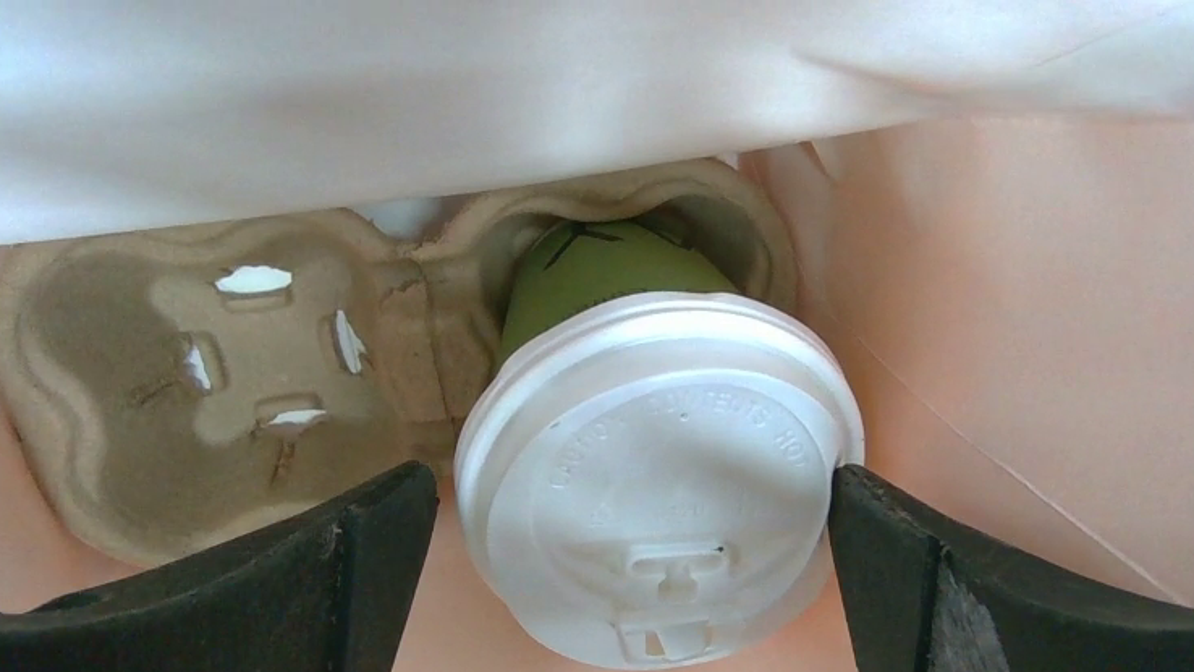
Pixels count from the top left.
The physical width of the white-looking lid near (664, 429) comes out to 7.4 cm.
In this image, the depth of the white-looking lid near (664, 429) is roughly 13.0 cm.
